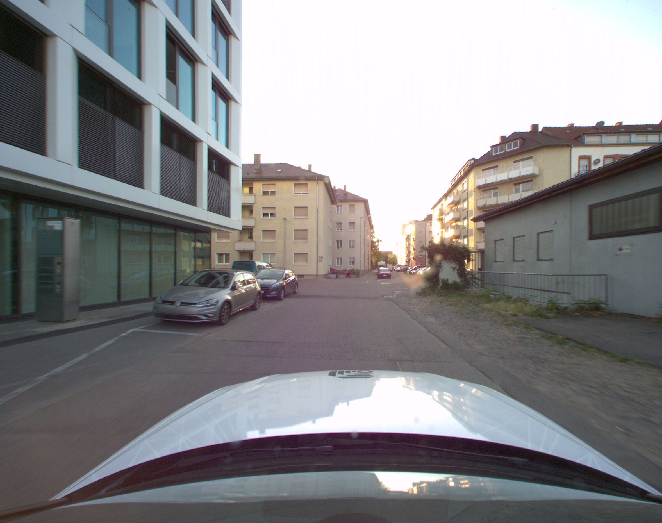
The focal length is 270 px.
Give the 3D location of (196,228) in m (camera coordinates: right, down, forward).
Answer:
(-6.45, -1.54, 13.58)

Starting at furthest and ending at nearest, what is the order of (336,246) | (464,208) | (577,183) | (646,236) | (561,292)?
(336,246) → (464,208) → (561,292) → (577,183) → (646,236)

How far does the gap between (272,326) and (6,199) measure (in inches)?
308

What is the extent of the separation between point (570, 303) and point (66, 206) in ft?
47.8

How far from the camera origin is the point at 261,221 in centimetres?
3352

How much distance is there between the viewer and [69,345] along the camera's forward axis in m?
5.52

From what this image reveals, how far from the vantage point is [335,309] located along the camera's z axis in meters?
10.3

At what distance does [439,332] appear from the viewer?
21.2 ft

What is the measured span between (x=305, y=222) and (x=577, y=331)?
1167 inches

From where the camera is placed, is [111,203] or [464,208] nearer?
[111,203]

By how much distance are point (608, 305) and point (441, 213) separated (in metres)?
51.2

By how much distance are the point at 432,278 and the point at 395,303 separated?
133 inches

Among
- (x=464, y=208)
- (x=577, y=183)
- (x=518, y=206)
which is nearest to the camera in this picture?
(x=577, y=183)

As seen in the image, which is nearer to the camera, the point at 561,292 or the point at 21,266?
the point at 21,266

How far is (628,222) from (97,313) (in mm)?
14995

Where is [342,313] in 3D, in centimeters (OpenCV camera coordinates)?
(41, 178, 940)

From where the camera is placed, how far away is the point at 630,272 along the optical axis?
253 inches

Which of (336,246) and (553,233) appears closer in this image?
(553,233)

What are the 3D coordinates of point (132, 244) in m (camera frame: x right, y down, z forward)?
(-28.12, -2.31, 40.73)

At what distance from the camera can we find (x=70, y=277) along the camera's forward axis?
716cm

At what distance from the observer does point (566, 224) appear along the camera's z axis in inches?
334

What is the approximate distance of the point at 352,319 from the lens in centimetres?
838

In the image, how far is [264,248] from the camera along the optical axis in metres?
33.4
